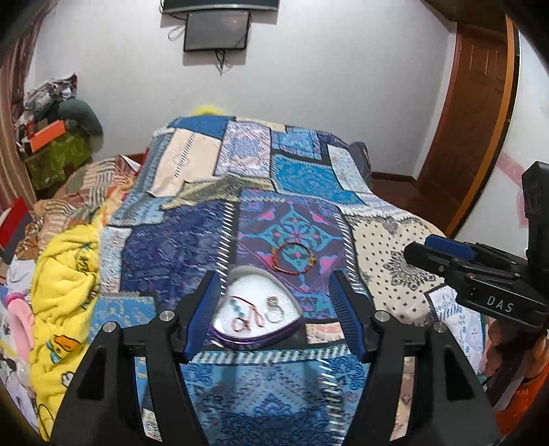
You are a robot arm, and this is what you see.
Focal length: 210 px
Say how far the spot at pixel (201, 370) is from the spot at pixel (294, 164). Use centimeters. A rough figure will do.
63 cm

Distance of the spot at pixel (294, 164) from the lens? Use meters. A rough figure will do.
0.69 m

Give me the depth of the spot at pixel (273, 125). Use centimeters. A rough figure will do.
80 cm

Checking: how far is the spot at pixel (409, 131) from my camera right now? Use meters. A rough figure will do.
1.61 m

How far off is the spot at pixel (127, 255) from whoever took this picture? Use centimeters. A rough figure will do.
29 cm

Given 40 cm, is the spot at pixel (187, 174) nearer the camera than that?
nope

